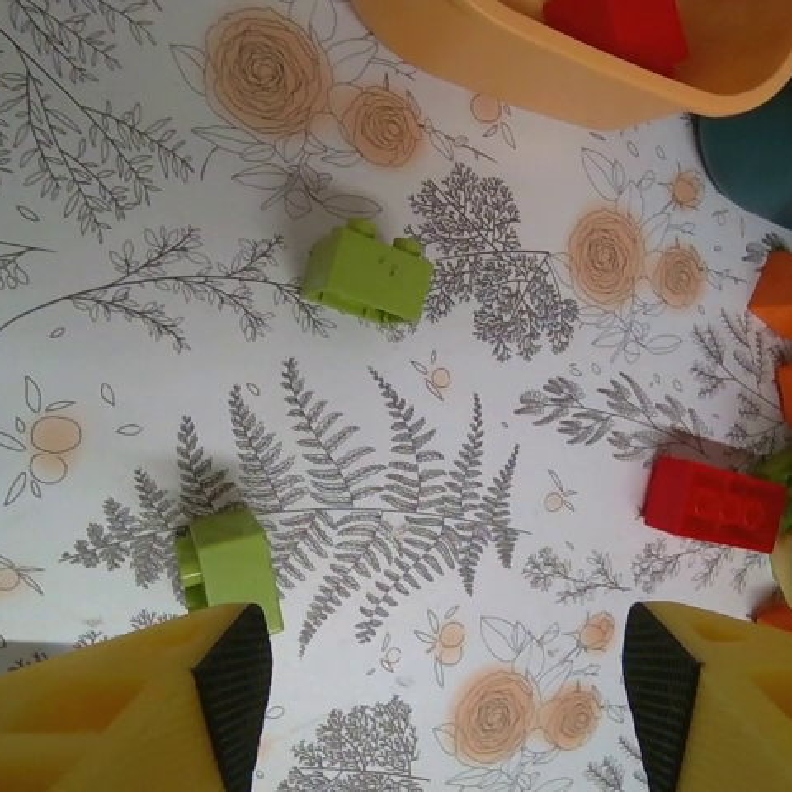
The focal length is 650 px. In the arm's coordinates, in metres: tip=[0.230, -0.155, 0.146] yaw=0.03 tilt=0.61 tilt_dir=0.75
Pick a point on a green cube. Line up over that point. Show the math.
Green cube: at (230, 566)
Spot straight below the gripper: (258, 482)
Gap right in the image ≈ -0.015 m
Gap up in the image ≈ -0.018 m
Image right, in the arm's axes = (cos(yaw), sin(yaw)) = (cos(0.03), sin(0.03)) = (1.000, 0.030)
Image up, in the arm's axes = (-sin(yaw), cos(yaw)) = (-0.030, 1.000)
Move = gap right * image right + gap up * image up = -0.015 * (1.000, 0.030) + (-0.018) * (-0.030, 1.000) = (-0.014, -0.018) m
New position = tip + move = (0.230, -0.155) + (-0.014, -0.018) = (0.216, -0.173) m
Distance to move = sqrt((-0.014)^2 + (-0.018)^2) = 0.023 m
Lined up to begin with (within 0.02 m)? 0.023 >= 0.02, so no
